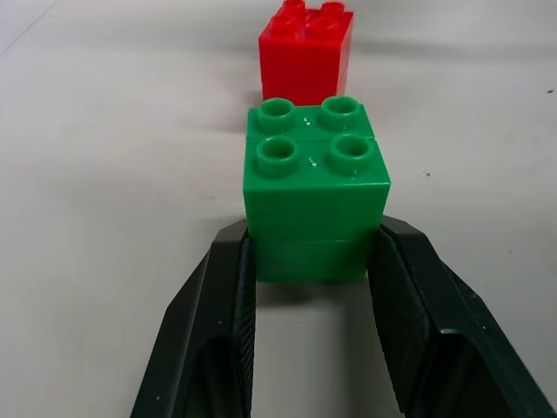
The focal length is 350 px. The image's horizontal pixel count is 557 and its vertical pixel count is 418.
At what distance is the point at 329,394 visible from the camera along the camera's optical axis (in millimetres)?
78

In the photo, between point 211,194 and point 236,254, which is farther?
point 211,194

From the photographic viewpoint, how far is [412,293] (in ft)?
0.219

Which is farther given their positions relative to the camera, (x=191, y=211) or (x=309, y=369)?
(x=191, y=211)

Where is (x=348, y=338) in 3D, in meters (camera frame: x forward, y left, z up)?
(0.084, -0.017, -0.032)

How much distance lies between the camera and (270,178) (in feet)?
0.258

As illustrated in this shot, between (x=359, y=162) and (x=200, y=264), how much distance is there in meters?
0.044

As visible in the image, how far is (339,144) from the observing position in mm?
83

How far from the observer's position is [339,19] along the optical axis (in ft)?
0.433

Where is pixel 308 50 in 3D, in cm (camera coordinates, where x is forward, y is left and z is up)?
(12.4, -1.1, 5.8)

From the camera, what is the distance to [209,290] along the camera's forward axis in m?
0.070

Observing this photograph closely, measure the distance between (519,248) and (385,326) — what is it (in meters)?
0.051

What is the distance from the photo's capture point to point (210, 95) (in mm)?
160

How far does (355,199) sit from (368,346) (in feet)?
0.118

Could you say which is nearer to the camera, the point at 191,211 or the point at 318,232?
the point at 318,232

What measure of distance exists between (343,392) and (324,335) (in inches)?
0.52

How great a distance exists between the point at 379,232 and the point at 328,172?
0.068 feet

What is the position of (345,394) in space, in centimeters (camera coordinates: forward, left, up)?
(7.8, -1.5, -4.3)

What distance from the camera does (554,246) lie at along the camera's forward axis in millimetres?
102

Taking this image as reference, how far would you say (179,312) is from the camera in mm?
69

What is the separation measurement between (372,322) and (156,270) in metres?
0.061
